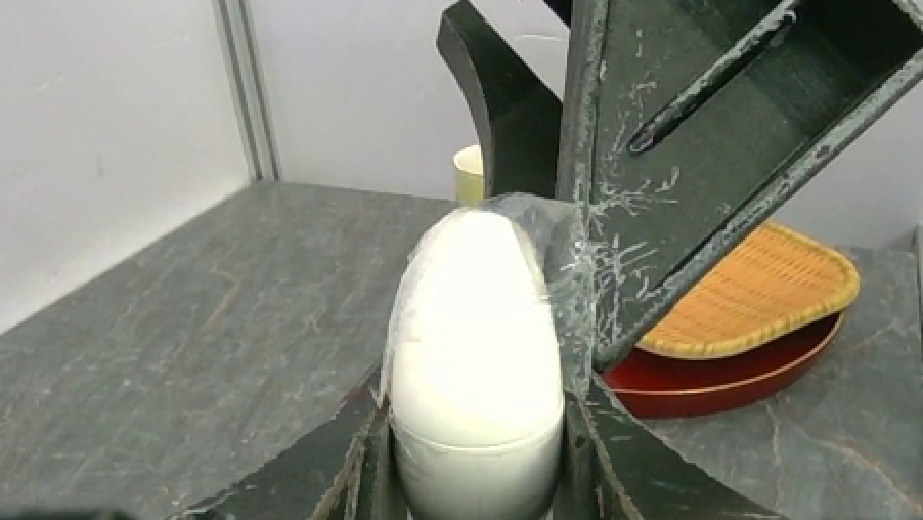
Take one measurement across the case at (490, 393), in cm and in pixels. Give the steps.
Physical span ≈ 2.5 cm
Endpoints: (382, 374), (563, 406)
Apparent span = √((563 - 382)² + (406 - 374)²) = 184 px
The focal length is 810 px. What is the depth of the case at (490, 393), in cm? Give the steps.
Depth = focal length × physical span / apparent span = 810 × 2.5 / 184 = 11.0 cm
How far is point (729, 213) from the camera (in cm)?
13.7
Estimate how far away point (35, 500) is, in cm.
49.1
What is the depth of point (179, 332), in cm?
65.7
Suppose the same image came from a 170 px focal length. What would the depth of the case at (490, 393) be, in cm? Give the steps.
Depth = focal length × physical span / apparent span = 170 × 2.5 / 184 = 2.3 cm
